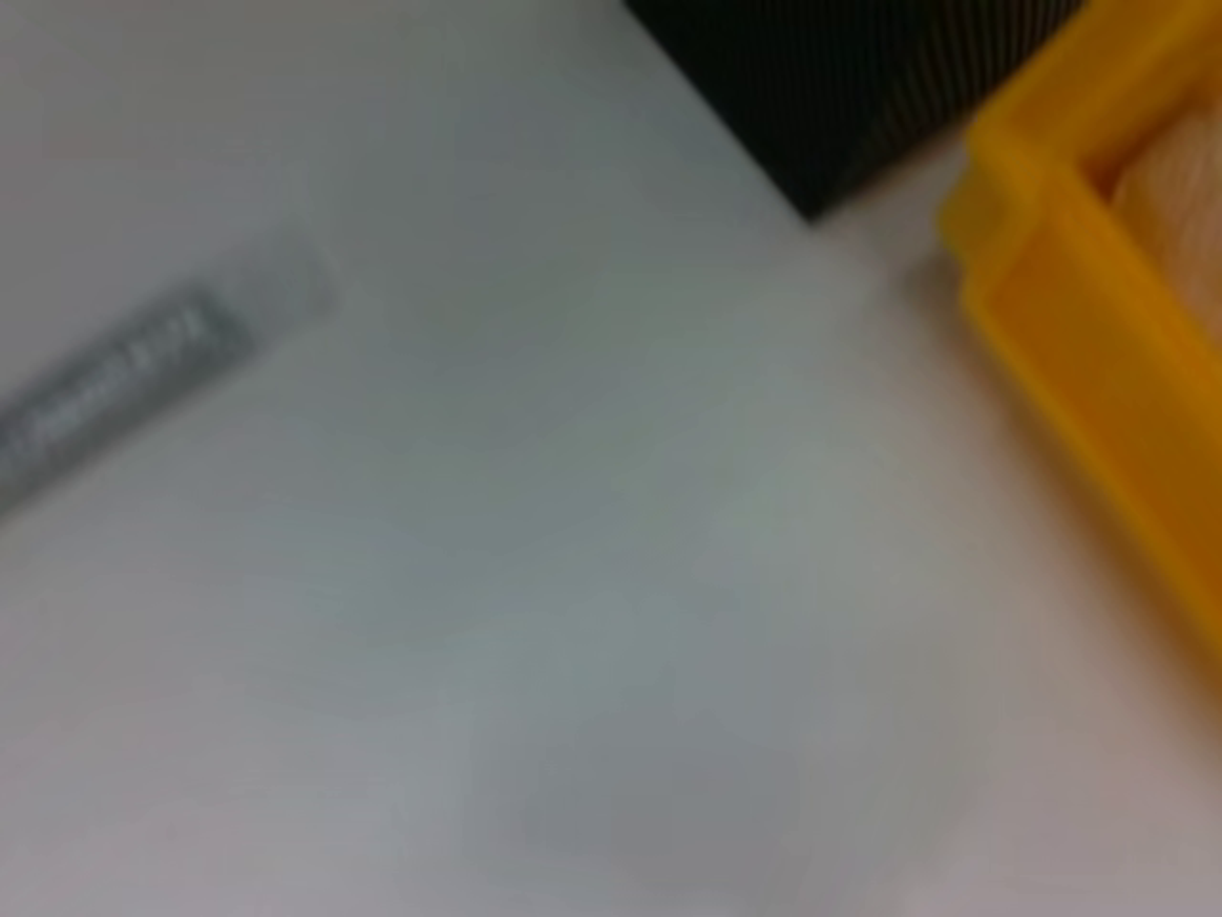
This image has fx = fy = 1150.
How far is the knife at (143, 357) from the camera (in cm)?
23.0
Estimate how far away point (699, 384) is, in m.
0.23
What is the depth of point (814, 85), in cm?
20.1
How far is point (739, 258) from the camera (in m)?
0.24
